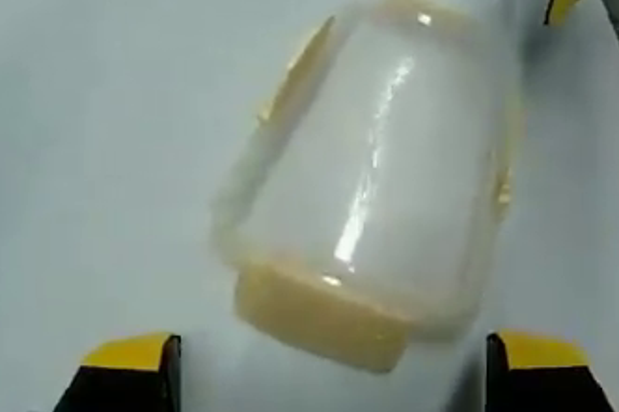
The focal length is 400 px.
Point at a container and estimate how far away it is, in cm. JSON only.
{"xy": [360, 204], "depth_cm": 16.3}
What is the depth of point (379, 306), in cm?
13.9
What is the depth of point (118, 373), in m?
0.07
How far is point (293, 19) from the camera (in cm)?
23.2
